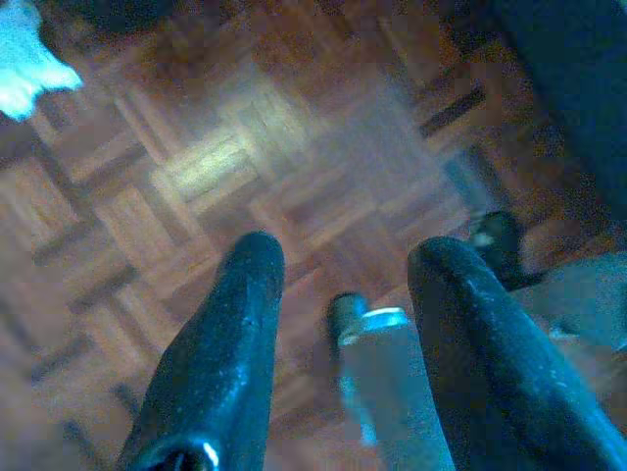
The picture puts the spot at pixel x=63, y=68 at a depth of 23.9 inches.
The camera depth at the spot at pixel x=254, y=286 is 2.8 inches.
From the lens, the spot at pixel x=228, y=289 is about 2.7 inches away.
